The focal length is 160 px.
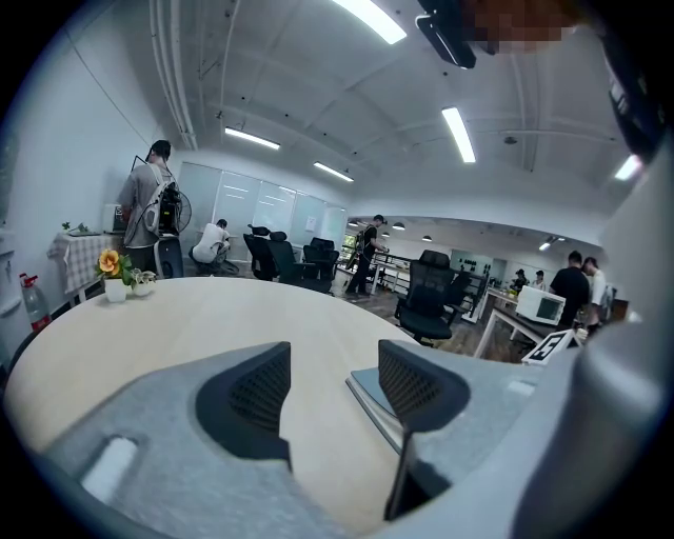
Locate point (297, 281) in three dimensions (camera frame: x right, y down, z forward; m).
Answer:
(-0.474, 0.199, 1.927)

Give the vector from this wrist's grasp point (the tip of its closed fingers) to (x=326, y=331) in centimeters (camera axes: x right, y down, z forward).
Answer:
(-3.3, 13.8, 33.1)

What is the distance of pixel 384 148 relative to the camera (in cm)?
351.9

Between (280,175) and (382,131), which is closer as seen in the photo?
(382,131)

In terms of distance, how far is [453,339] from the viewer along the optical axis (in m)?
1.877

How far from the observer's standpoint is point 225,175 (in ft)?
10.799

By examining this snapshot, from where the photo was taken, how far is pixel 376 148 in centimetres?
361.9

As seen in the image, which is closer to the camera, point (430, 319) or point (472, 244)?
point (430, 319)

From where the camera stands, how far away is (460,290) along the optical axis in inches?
103.54

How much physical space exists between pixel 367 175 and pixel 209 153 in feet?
16.039

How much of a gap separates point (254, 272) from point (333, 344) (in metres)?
2.238

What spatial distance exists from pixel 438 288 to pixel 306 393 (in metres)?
1.767

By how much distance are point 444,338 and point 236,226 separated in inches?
188.34

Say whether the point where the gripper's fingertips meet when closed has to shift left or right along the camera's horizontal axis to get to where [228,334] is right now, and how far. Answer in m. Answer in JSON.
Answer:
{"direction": "left", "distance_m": 0.261}

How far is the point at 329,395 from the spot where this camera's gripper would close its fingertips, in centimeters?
20.7

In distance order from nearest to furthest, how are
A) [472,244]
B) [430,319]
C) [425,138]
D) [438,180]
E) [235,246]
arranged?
[430,319] → [425,138] → [438,180] → [235,246] → [472,244]

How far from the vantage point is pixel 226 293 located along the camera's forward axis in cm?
51.9

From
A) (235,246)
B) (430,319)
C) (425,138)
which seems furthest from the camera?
(235,246)

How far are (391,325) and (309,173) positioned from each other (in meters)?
5.227

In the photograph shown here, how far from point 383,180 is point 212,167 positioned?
493.1 centimetres

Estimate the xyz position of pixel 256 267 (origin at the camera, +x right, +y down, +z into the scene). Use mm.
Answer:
(-1180, 35, 2220)

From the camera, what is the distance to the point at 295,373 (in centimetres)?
26.2

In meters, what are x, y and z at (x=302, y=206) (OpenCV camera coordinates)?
(-1.037, -1.851, 4.770)

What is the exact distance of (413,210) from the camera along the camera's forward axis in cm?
385.0

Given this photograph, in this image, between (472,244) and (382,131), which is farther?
(472,244)

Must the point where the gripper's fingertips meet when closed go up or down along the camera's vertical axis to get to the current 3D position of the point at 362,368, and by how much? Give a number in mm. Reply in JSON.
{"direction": "down", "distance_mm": 172}

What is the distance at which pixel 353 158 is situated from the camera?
4129 mm
